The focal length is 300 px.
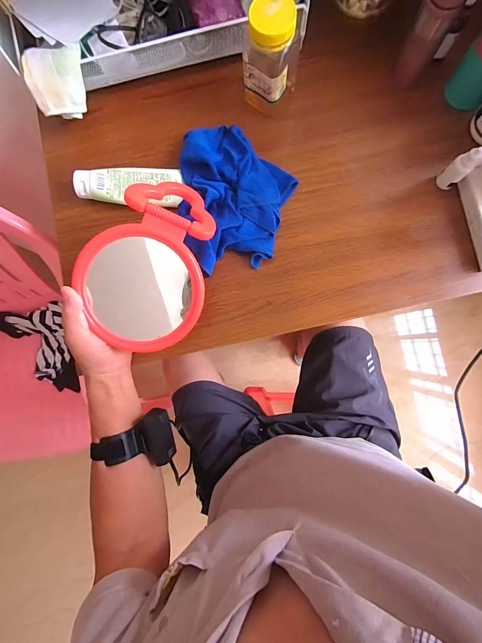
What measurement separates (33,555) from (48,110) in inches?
68.48

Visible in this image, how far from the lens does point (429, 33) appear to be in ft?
1.218

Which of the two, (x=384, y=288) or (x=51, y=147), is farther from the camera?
(x=51, y=147)

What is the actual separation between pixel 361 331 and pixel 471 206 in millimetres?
284

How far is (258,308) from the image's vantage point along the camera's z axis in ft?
1.397

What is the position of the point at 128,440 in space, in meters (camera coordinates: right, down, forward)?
(-0.146, 0.154, 0.388)

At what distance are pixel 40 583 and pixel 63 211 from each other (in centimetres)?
166.5

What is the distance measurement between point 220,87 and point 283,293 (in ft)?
1.087

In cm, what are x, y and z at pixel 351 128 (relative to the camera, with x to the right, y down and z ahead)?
(16.5, -28.7, 44.7)

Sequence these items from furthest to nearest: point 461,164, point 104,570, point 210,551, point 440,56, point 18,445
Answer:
point 18,445 > point 440,56 > point 461,164 > point 104,570 > point 210,551

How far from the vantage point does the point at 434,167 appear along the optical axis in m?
0.428

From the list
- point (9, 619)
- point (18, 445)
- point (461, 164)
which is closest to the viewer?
point (461, 164)

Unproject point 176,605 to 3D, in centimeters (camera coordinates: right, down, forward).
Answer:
(-5.4, 23.6, 25.0)

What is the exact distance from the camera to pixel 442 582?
0.194 metres

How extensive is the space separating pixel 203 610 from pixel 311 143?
540mm

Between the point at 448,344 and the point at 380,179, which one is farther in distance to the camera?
the point at 448,344

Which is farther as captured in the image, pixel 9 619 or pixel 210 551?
pixel 9 619

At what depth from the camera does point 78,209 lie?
452mm

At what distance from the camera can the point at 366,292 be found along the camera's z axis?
0.417m

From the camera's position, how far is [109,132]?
46.5 cm

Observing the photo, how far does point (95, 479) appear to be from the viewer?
378mm

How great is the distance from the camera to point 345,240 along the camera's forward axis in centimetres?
42.7

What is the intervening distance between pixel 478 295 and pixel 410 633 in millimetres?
1250
